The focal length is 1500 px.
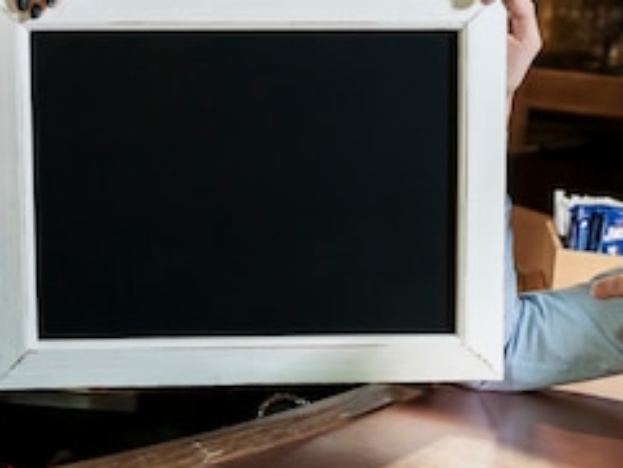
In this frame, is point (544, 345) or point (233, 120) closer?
point (233, 120)

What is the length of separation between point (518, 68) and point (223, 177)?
428 mm

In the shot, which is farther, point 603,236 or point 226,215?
point 603,236

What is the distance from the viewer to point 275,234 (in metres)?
1.55

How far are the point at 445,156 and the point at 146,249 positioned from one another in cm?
32

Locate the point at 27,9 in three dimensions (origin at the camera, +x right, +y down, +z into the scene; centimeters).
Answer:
(-28, -22, 147)

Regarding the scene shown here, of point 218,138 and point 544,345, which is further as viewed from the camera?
point 544,345

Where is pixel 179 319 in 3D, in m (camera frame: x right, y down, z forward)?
(-0.13, 0.09, 1.53)

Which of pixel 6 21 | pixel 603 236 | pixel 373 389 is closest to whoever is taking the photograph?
pixel 6 21

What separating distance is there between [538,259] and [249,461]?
2.42 meters

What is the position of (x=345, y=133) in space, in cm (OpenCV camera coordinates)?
(3, -10, 155)

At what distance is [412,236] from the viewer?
1565 mm

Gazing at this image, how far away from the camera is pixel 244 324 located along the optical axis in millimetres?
1546

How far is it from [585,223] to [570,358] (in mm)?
1528

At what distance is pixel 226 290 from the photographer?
5.06ft

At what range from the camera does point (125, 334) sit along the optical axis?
1521mm

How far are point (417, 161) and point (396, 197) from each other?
4 centimetres

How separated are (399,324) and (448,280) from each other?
7 centimetres

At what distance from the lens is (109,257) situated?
4.97ft

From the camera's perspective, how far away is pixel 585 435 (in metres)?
1.74

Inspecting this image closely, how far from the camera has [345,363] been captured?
61.7 inches

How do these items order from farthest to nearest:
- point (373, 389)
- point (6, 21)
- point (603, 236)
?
point (603, 236)
point (373, 389)
point (6, 21)

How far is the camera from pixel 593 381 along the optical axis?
197 cm
